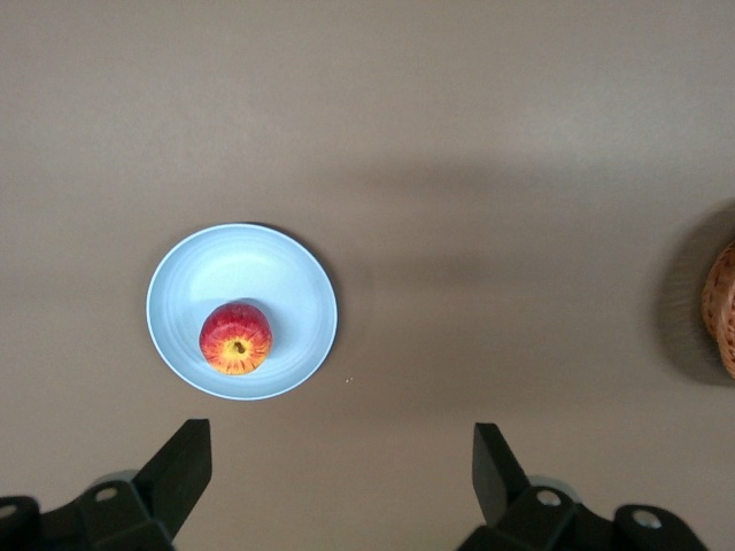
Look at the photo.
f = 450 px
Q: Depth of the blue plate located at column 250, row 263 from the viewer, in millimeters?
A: Its depth is about 478 mm.
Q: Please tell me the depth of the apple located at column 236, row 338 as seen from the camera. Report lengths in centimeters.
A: 43.6 cm.
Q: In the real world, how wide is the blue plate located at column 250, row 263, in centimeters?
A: Around 19.9 cm across.
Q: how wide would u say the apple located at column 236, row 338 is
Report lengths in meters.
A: 0.071 m, roughly.
